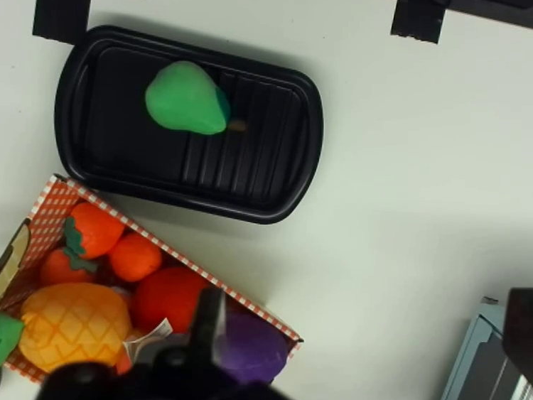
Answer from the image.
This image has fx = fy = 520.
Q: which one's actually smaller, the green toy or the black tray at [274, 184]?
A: the green toy
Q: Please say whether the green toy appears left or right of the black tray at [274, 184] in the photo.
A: left
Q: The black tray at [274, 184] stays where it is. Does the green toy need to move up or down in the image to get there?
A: down
